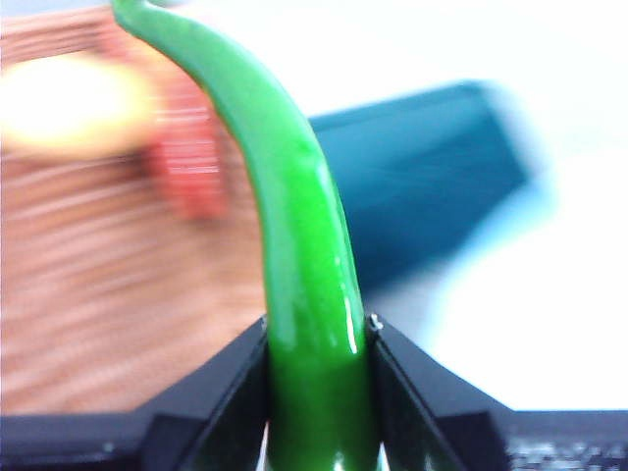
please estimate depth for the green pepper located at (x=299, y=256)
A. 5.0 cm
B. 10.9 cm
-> B
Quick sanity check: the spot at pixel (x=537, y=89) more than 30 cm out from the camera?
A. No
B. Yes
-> B
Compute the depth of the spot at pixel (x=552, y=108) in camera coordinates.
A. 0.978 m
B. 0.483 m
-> B
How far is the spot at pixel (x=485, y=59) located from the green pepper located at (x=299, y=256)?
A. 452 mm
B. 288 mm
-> A
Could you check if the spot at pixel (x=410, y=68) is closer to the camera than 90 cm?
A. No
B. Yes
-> B
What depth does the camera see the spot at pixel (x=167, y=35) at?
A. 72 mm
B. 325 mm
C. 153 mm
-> C
